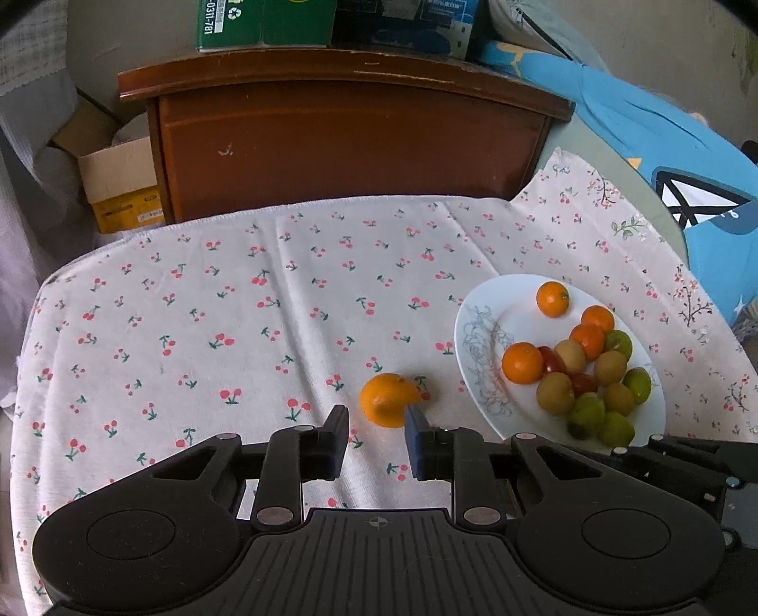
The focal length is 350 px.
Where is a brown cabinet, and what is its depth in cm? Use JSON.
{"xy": [350, 141], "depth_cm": 32.0}
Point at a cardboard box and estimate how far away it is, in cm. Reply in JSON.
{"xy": [118, 180], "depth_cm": 34.2}
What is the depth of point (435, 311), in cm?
28.3
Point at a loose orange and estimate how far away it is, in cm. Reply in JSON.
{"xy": [386, 401], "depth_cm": 19.7}
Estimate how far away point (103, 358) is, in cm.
20.1
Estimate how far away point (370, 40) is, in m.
0.421
